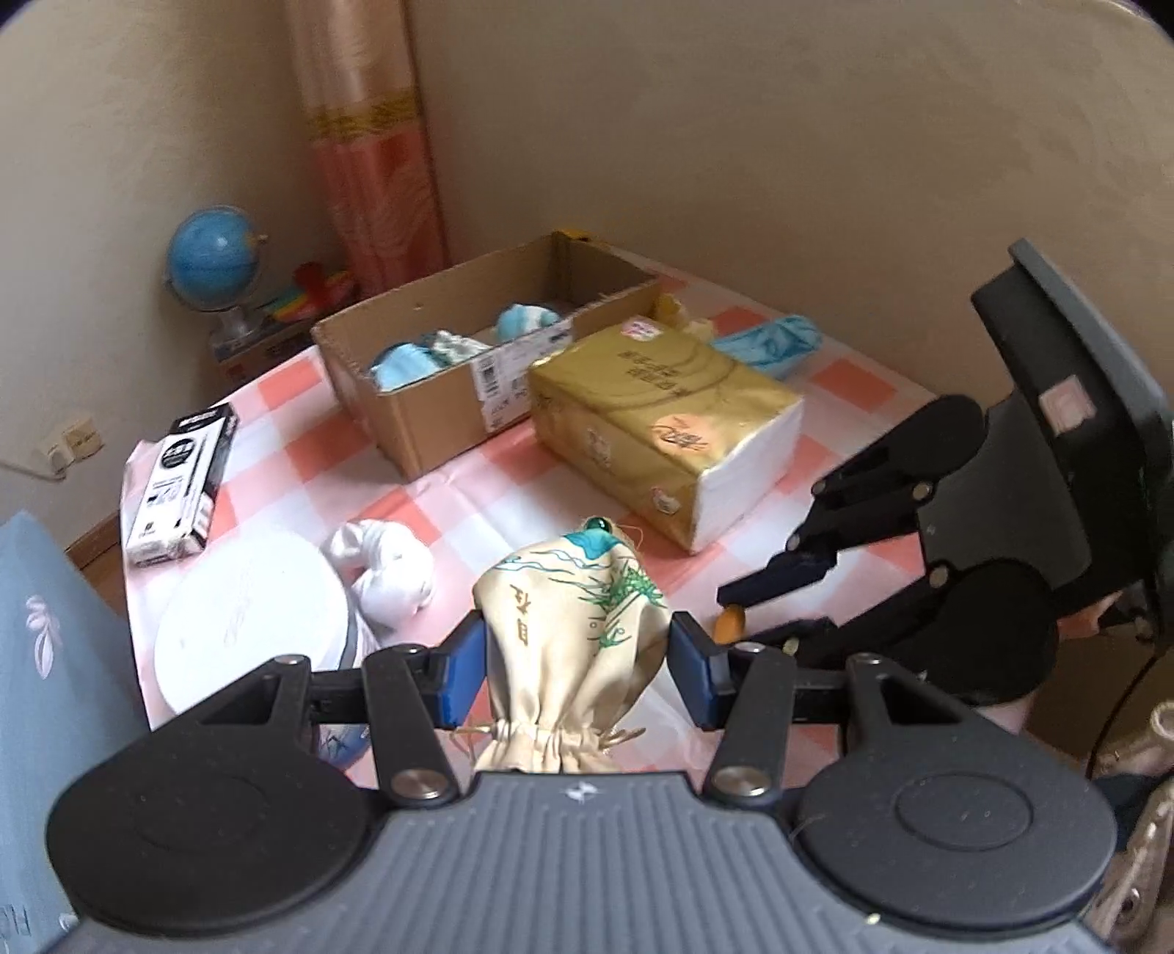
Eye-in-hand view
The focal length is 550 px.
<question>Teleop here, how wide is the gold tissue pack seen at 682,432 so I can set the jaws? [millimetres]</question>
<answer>~143 millimetres</answer>
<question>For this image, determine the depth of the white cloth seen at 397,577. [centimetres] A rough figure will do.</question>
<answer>~25 centimetres</answer>
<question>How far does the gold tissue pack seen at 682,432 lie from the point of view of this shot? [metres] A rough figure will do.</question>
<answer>~0.26 metres</answer>
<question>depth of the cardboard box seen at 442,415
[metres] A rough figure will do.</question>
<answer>~0.32 metres</answer>
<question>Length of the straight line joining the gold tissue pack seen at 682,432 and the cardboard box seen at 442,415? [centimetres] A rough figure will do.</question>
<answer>~14 centimetres</answer>
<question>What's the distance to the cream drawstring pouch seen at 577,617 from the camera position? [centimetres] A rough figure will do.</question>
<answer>~15 centimetres</answer>
